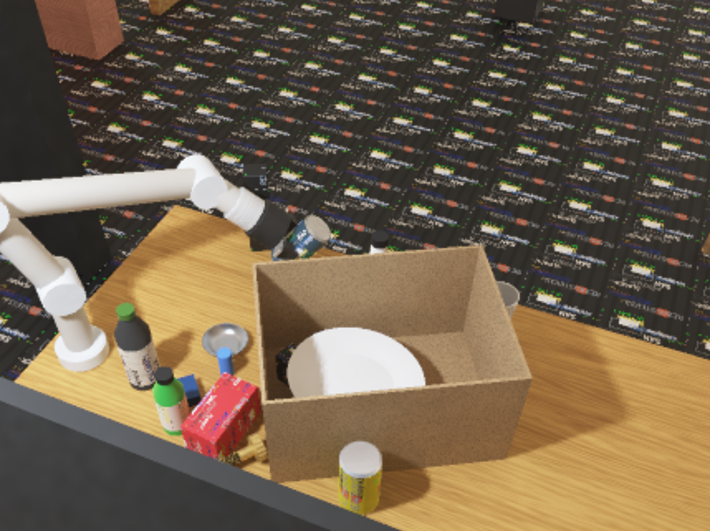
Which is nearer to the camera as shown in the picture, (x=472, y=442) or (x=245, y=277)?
(x=472, y=442)

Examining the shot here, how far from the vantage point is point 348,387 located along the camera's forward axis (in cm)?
127.1

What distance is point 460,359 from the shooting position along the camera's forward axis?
140.4 centimetres

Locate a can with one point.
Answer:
(307, 237)

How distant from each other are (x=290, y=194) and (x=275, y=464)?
1810 millimetres

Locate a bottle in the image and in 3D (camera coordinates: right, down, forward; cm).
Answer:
(136,348), at (-37.3, 14.2, 125.8)

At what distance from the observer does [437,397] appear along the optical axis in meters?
1.098

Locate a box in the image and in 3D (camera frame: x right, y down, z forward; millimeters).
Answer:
[222,417], at (-218, 251, 1207)

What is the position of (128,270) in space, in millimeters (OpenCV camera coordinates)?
(-477, 12, 1568)

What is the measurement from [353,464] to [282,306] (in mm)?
357

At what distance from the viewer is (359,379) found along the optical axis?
1289 mm

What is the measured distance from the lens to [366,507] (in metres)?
1.142

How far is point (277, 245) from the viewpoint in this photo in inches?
57.79

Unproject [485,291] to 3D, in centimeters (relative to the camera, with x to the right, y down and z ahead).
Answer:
(22.5, 4.7, 129.0)

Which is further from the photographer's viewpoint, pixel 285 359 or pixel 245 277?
pixel 245 277

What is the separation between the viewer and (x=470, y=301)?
54.66 inches

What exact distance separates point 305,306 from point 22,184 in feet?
1.653

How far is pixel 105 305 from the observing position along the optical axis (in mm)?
1492

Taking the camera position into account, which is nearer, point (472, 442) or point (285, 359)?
point (472, 442)

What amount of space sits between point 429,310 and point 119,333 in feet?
1.834
